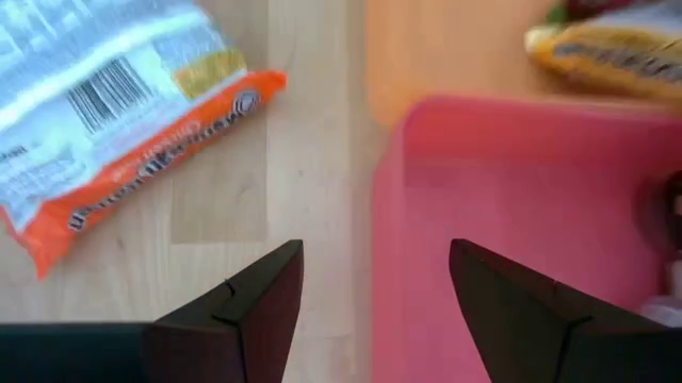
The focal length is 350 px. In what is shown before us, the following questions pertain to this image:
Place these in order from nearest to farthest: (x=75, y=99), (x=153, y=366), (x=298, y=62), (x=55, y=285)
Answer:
(x=153, y=366) → (x=75, y=99) → (x=55, y=285) → (x=298, y=62)

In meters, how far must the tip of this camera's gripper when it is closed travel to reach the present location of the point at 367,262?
0.083

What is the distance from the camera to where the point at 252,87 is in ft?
0.542

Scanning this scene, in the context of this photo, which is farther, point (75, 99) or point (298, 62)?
point (298, 62)

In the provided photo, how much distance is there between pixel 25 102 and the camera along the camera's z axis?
0.138 m

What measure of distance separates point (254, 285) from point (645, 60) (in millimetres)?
212

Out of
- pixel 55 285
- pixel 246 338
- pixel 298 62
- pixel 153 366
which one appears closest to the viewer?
pixel 153 366

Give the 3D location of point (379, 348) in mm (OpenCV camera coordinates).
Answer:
(20, 83, 183)

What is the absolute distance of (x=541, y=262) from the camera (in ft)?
0.685

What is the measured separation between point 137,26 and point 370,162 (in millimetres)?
129

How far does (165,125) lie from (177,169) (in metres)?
0.034

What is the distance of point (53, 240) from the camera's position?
0.143m

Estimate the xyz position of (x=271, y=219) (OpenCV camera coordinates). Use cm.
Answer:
(-3.8, 1.4, 18.4)

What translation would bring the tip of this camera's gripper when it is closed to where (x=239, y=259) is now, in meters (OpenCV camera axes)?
(-0.064, 0.016, 0.069)

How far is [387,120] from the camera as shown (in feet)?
0.674

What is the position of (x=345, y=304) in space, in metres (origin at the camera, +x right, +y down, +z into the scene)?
(0.002, 0.060, 0.185)

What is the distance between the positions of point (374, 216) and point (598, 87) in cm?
15.5

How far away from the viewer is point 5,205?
0.136m

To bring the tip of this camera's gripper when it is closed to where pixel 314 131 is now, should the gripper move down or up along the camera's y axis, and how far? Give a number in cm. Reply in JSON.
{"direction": "up", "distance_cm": 5.4}

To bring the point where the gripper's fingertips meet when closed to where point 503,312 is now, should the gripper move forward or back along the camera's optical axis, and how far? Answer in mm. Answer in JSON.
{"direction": "back", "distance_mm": 33}

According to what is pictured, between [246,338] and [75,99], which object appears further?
[75,99]

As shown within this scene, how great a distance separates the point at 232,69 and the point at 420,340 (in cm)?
17.0

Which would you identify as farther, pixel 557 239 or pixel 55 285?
pixel 557 239

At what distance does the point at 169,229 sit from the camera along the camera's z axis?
17.4 centimetres

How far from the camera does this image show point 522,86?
0.742 feet

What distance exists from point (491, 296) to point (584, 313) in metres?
0.022

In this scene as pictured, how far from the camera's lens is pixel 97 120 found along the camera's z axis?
143 mm
